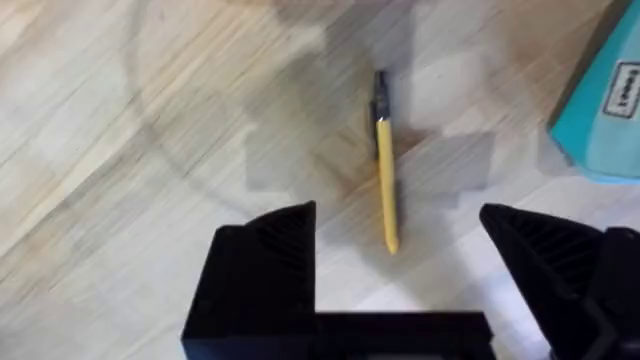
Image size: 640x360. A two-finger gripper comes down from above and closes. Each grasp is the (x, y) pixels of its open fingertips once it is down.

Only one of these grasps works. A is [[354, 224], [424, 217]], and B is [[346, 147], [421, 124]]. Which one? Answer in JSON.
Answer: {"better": "B", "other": "off_balance"}

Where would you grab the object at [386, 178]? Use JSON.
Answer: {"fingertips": [[365, 171], [406, 165]]}

